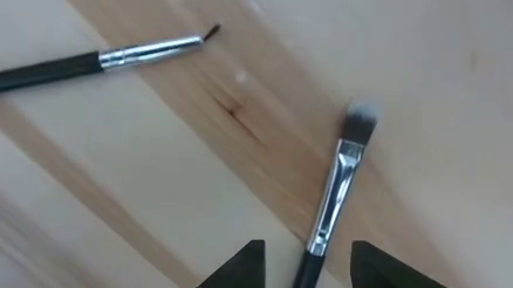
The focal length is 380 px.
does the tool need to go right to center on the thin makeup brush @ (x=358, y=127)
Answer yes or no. Yes
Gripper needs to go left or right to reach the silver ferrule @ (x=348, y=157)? Right
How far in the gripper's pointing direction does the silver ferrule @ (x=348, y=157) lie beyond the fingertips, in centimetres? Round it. Approx. 2 centimetres
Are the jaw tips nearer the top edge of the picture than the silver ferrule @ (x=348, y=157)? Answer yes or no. No
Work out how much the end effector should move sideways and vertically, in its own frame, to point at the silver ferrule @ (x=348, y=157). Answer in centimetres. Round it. Right 1 centimetre; up 2 centimetres
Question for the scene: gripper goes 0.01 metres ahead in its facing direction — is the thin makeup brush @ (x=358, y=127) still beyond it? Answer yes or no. Yes
